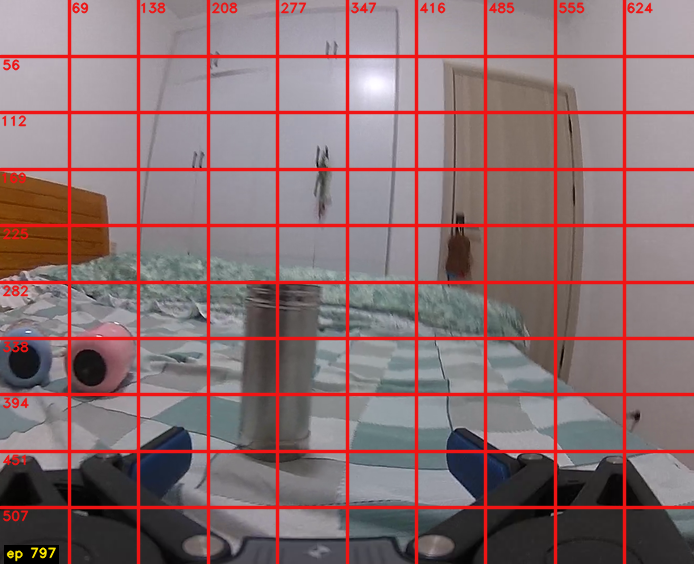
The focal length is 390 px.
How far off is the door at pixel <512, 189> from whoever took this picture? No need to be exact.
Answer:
2240 mm
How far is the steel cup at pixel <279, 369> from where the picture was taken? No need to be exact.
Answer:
305 mm
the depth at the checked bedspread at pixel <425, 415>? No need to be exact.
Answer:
426 mm
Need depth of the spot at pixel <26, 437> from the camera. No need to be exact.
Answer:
236 mm
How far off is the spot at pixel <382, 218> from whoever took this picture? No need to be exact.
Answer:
2338 mm
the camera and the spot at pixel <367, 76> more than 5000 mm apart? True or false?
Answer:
false
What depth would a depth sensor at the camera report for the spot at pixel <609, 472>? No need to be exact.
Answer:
69 mm
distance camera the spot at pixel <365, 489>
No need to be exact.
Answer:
252 mm
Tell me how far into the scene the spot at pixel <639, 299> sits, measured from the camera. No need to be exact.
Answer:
1541 mm
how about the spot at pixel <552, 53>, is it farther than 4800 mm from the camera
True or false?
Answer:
false
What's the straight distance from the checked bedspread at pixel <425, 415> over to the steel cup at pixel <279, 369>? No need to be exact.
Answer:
206 mm
